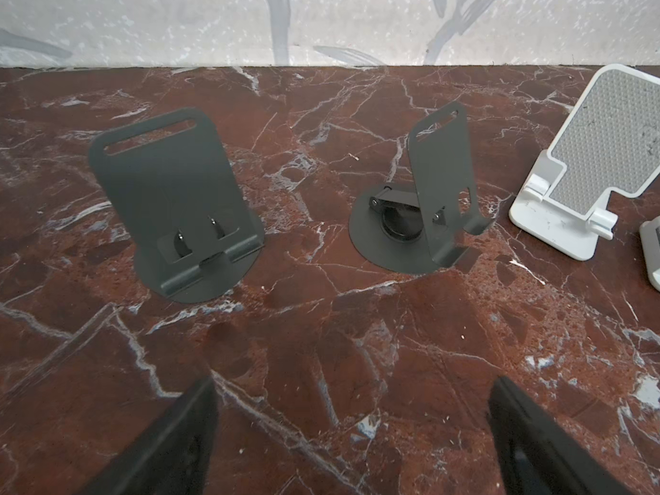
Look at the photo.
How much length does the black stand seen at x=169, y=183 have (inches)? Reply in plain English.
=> Approximately 4.3 inches.
